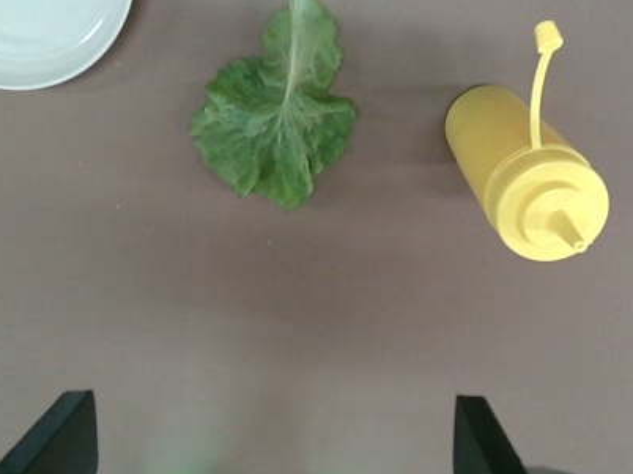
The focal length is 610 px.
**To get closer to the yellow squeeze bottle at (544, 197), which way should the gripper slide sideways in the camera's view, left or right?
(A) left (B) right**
B

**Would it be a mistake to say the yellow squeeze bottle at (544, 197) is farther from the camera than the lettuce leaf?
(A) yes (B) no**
A

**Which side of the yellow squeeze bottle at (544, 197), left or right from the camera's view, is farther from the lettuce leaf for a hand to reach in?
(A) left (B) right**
B

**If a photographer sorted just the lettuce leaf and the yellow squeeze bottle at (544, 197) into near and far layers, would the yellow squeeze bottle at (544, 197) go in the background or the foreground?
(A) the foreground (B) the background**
A

